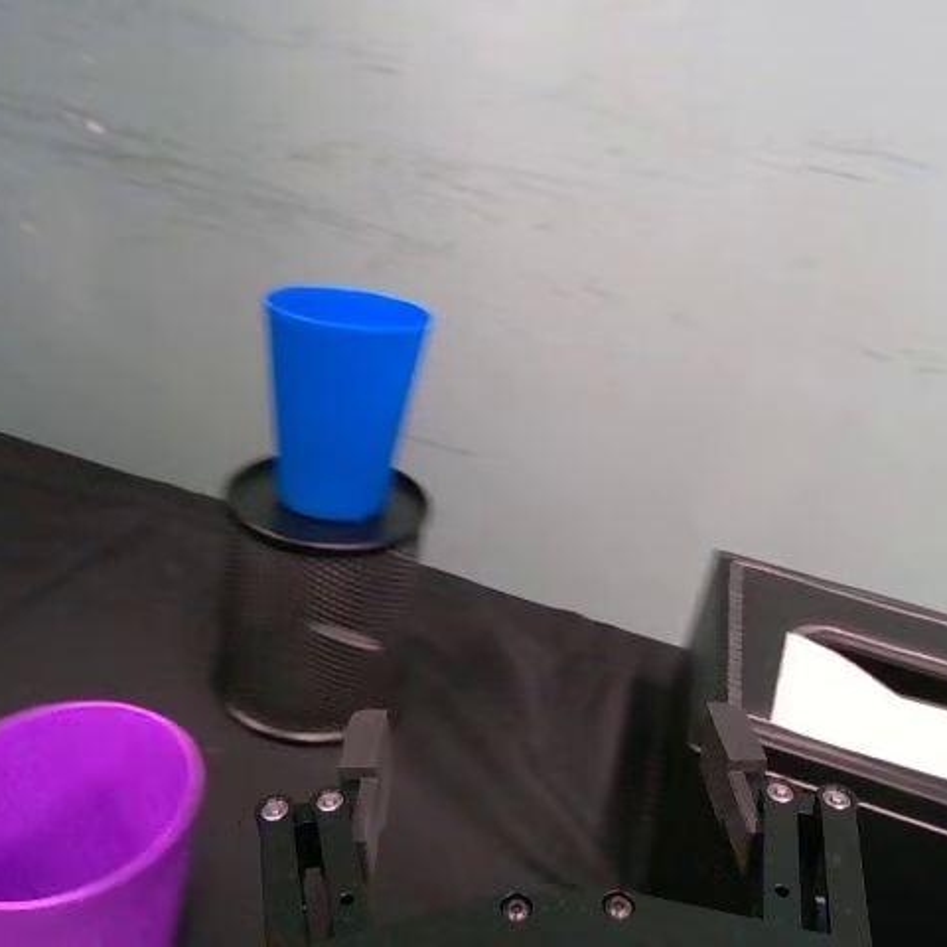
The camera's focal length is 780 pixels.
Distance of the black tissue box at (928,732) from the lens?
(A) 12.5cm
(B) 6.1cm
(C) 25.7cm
(C) 25.7cm
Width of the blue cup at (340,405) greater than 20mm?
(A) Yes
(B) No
(A) Yes
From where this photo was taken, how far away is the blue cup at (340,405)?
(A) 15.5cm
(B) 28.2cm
(B) 28.2cm
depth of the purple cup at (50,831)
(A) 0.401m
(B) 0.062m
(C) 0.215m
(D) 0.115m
(C) 0.215m
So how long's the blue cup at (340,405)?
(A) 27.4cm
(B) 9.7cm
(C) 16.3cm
(B) 9.7cm
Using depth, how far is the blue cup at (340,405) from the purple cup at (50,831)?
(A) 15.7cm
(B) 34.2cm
(A) 15.7cm
